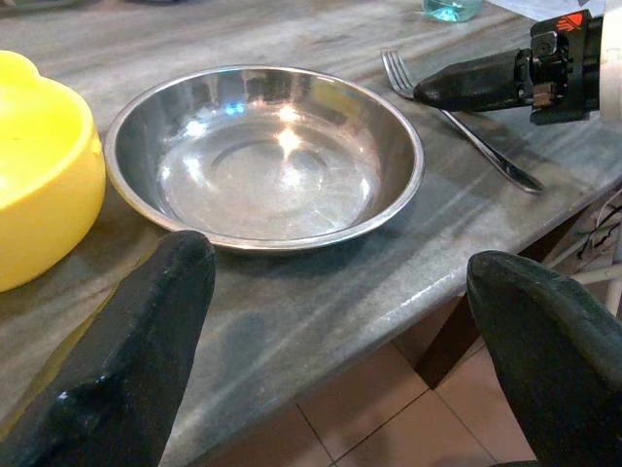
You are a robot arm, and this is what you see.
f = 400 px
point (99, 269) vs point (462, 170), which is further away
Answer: Point (462, 170)
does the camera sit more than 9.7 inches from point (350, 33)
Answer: Yep
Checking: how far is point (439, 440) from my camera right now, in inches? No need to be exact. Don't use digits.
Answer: Thirty-two inches
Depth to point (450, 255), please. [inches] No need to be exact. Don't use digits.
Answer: Eight inches
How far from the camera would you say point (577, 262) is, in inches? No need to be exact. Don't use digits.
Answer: Forty-three inches
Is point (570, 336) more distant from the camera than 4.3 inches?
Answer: Nope
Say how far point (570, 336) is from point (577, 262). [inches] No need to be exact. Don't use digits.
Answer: Forty-eight inches
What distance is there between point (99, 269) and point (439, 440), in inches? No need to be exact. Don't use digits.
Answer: Thirty-three inches
